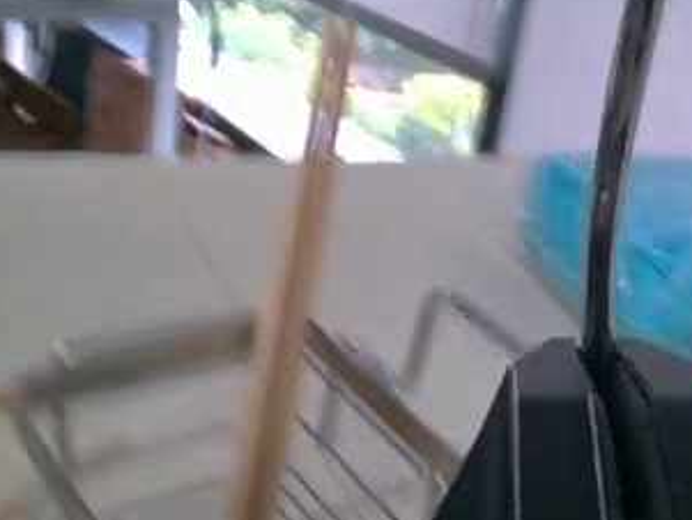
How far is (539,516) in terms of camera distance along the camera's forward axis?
0.205 feet

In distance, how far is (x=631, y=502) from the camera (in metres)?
0.069

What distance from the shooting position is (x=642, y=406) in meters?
0.074

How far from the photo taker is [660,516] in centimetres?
6.3

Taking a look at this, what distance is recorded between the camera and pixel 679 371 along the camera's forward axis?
0.257ft
